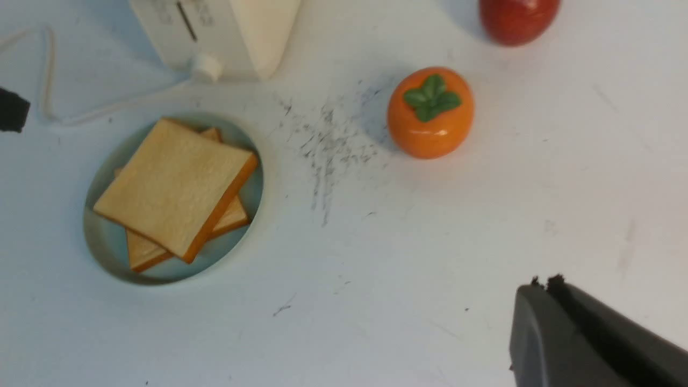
point (327, 211) depth: 48 centimeters
farther from lens, point (647, 271) or point (604, 120): point (604, 120)
distance camera to point (398, 277): 45 centimeters
